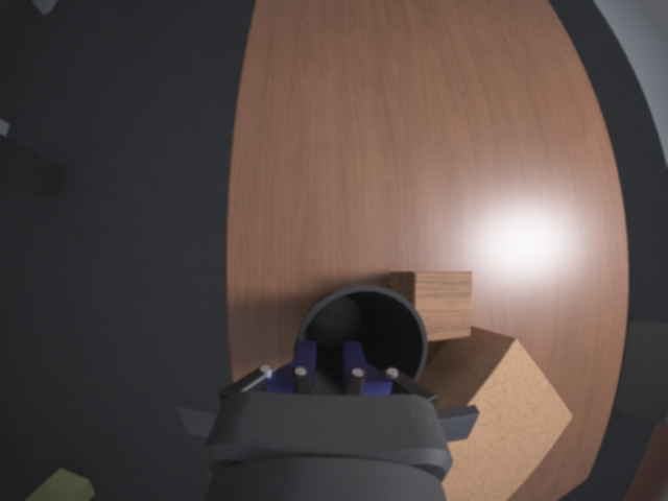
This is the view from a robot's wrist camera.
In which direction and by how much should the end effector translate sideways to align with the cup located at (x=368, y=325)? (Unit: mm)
Should be 32mm right.
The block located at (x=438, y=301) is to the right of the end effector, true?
yes
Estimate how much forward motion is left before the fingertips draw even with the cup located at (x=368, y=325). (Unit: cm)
Close to 8.4cm.
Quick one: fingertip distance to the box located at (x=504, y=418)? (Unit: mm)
About 173mm straight-line.
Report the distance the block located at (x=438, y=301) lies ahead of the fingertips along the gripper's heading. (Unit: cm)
6.6cm.
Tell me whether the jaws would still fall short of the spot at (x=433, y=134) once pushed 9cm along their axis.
yes
